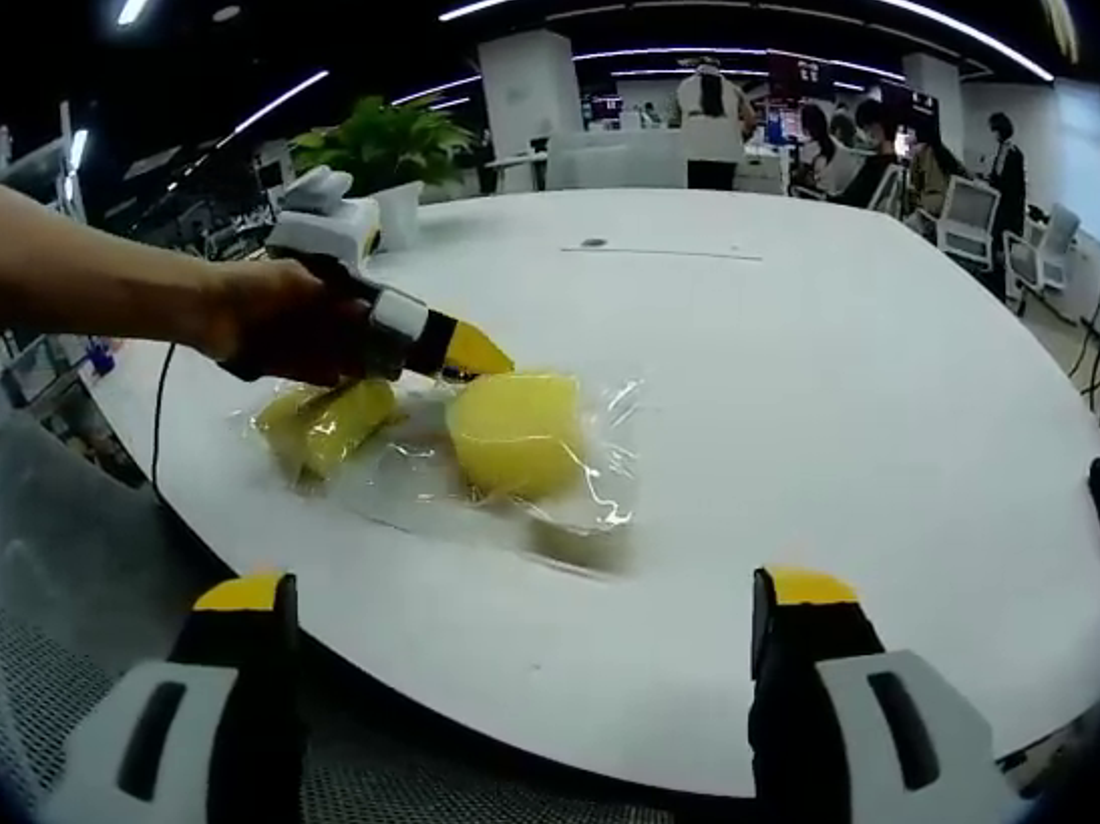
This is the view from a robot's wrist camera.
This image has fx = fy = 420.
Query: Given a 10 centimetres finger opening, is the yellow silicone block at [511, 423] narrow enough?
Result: yes
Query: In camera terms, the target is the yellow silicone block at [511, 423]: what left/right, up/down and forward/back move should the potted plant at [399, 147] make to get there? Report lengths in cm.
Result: right: 23.1, then down: 48.0, then back: 45.6
